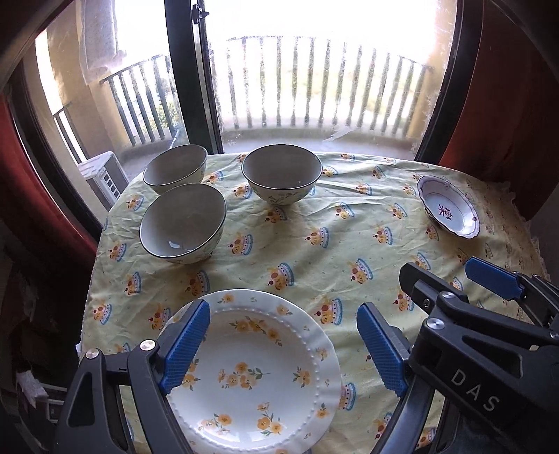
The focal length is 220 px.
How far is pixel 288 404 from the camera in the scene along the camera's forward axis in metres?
0.18

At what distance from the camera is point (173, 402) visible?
0.17 metres

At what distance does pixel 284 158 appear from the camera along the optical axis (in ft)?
1.07

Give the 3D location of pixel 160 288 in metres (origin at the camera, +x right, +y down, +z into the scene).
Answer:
(-0.163, 0.059, 0.253)

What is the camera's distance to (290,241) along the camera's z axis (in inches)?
11.67

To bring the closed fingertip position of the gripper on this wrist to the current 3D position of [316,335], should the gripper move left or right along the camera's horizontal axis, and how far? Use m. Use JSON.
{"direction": "right", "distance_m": 0.037}

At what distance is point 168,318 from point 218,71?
0.65m

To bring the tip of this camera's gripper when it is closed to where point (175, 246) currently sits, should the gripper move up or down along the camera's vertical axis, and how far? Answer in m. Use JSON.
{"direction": "up", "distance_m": 0.032}

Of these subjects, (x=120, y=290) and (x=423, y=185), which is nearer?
(x=120, y=290)

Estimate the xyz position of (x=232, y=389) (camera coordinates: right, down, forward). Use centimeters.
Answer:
(-5.4, 15.8, 19.0)

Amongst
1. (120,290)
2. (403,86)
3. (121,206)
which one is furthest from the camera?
(403,86)

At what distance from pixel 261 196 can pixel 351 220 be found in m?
0.14

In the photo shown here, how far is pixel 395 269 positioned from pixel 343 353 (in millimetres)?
140

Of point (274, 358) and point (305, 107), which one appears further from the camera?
point (305, 107)

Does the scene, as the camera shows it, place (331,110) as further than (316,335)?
Yes

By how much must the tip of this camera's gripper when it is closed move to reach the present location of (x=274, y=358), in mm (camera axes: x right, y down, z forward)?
(-8, 90, 80)

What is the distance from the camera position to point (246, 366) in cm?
20.5

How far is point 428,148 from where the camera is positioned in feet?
1.55

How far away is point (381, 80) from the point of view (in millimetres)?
455

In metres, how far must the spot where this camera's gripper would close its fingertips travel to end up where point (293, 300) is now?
0.13

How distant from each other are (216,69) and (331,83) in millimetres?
344

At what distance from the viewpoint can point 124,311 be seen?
229 mm

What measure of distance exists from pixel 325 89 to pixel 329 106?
61 millimetres

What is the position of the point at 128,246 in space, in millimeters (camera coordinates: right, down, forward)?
(-253, 3, 289)

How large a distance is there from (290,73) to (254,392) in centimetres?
71.7

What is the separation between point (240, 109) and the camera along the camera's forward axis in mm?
584

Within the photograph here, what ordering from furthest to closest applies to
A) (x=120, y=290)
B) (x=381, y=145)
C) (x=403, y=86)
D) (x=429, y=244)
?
(x=381, y=145) → (x=403, y=86) → (x=429, y=244) → (x=120, y=290)
